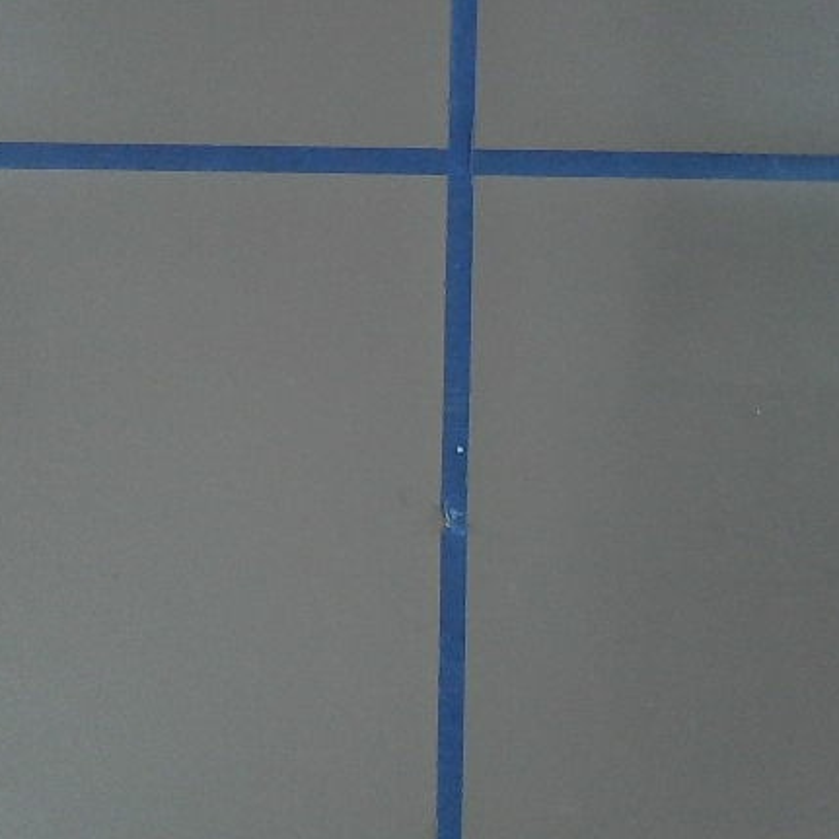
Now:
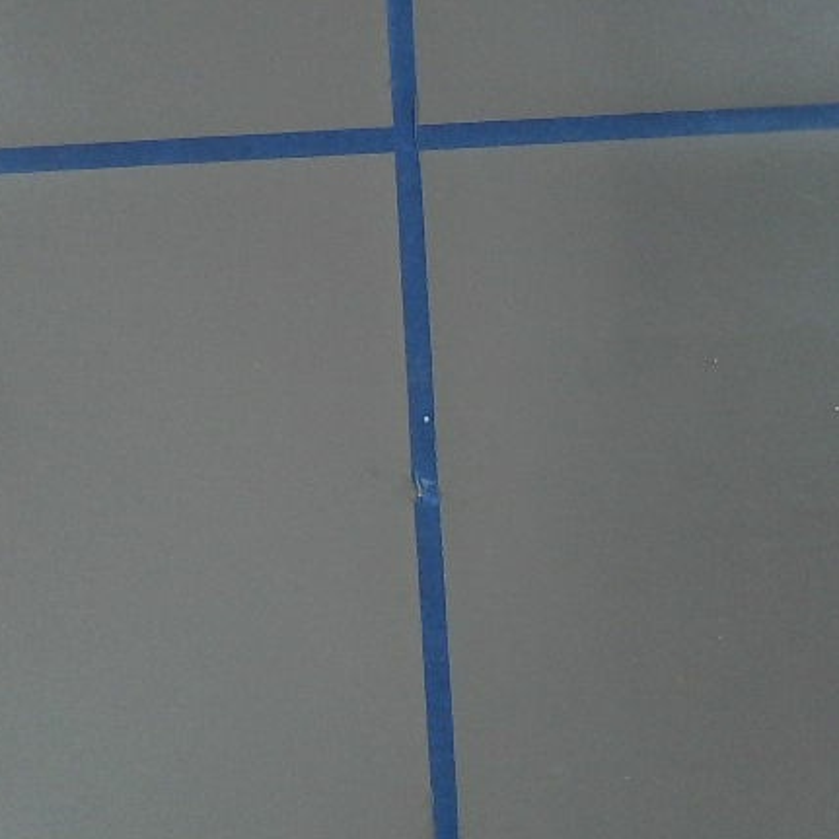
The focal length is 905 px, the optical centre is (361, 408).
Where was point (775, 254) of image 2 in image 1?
[828, 307]
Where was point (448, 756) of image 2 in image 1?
[456, 787]
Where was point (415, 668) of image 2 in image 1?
[429, 698]
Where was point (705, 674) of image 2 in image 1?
[720, 725]
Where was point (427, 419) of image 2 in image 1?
[460, 449]
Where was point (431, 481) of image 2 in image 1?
[459, 512]
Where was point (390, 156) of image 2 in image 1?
[442, 178]
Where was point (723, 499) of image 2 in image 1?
[753, 551]
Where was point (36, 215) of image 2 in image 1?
[77, 213]
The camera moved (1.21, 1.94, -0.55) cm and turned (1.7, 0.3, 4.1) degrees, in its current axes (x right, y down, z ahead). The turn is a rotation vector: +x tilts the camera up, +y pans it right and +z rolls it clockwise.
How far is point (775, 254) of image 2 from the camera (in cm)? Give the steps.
Match in image 1: (828, 307)
Lens distortion: small
Without the rotation = (828, 307) rotated by (-1.7, -0.3, -4.1) degrees = (813, 302)
Disparity in y = 302 - 254 = 48 px
Pixels from centre = 302 - 408 = -106 px
Depth = (focal length * move down - pixels from centre * move ahead) / disparity = (905 * 1.94 - (-106) * (-0.55)) / 48 = (1755.7 - 58.3) / 48 = 1697.4 / 48 = 35.4 cm
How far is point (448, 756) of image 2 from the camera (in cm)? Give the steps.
Match in image 1: (456, 787)
Lens distortion: small
Without the rotation = (456, 787) rotated by (-1.7, -0.3, -4.1) degrees = (481, 811)
Disparity in y = 811 - 756 = 55 px
Pixels from centre = 811 - 408 = 403 px
Depth = (focal length * move down - pixels from centre * move ahead) / disparity = (905 * 1.94 - 403 * (-0.55)) / 55 = (1755.7 - (-221.65)) / 55 = 1977.35 / 55 = 36.0 cm
